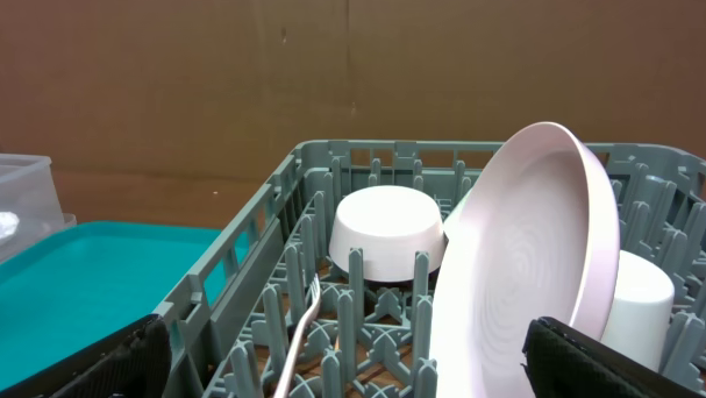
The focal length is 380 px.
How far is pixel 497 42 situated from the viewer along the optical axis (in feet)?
1.680

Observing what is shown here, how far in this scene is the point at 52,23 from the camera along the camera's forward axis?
644mm

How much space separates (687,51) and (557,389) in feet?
1.939

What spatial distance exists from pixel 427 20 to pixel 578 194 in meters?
0.404

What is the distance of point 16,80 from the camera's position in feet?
2.336

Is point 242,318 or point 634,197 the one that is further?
point 634,197

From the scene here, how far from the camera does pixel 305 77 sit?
0.585 meters

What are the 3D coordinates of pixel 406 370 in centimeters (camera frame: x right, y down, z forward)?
(4.0, 12.9, 28.5)

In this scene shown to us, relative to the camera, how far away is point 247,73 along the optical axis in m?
0.602

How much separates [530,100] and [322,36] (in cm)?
31.3

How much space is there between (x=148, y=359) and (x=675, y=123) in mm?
658

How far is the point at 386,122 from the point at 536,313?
1.366 ft

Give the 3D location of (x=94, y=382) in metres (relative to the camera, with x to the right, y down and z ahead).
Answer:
(-0.047, 0.033, 0.067)

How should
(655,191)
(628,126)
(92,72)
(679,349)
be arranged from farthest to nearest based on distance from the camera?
(92,72) > (628,126) > (655,191) > (679,349)

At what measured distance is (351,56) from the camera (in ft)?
1.830

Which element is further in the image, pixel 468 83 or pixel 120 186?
pixel 120 186

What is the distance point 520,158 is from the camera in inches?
10.00

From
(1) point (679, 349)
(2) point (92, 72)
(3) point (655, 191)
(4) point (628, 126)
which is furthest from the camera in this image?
(2) point (92, 72)

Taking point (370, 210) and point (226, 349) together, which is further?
point (370, 210)

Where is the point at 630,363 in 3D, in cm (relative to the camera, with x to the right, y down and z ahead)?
(5.0, 3.0, 6.8)

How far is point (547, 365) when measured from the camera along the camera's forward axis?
8.6 centimetres

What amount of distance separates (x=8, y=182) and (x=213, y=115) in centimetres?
29.5

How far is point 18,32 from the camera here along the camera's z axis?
0.667 m
